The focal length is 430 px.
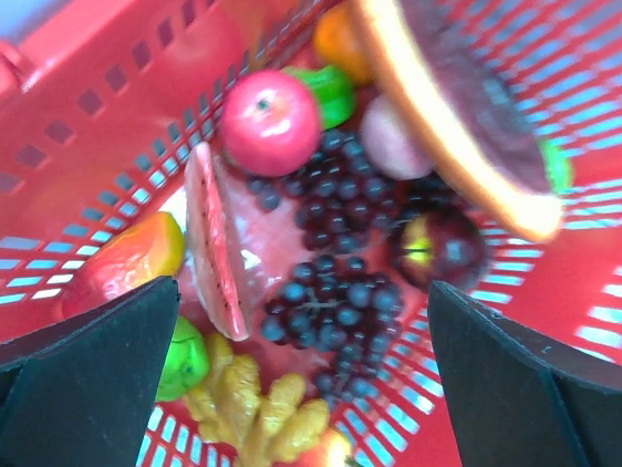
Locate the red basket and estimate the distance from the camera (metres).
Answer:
(56, 80), 0.162 metres

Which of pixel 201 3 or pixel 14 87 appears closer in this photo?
pixel 14 87

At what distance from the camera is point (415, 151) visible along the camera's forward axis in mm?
327

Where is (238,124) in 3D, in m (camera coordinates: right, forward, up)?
(-0.050, 0.302, 0.076)

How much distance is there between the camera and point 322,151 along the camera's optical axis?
0.373 m

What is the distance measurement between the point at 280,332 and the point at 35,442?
27.9cm

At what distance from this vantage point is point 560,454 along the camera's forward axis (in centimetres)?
6.6

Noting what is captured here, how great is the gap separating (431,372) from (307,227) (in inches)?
6.28

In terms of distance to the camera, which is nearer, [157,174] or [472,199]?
[472,199]

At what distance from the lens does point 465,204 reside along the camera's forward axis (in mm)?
395

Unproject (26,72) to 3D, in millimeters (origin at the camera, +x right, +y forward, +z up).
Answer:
(-98, 150, 55)

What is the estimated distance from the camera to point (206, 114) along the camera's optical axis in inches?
13.04

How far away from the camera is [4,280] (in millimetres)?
252

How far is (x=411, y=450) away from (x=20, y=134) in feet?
0.967

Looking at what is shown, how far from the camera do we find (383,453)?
31.8 cm

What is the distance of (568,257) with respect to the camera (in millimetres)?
318

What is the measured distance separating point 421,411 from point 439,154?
0.620 ft

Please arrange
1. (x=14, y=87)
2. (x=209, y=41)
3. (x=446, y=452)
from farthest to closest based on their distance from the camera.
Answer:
(x=446, y=452) → (x=209, y=41) → (x=14, y=87)
